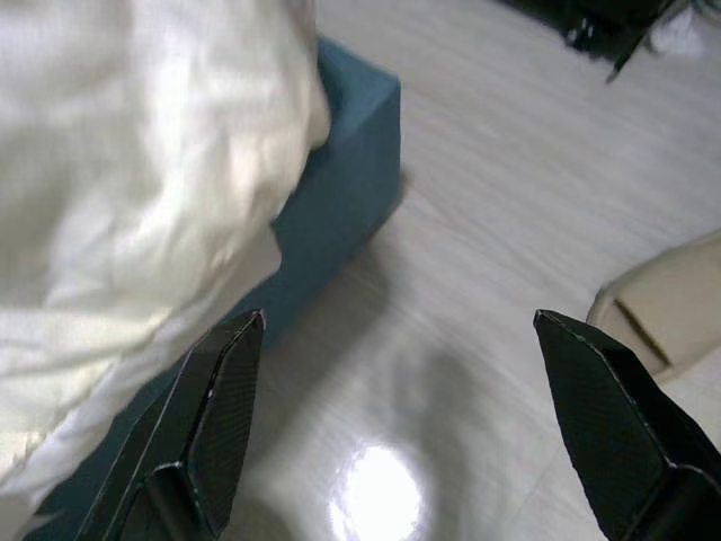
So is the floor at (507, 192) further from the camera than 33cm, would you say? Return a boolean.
True
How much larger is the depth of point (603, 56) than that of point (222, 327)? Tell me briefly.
About 61.7cm.
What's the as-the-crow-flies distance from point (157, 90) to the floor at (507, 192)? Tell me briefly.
Around 54.0cm, point to point.
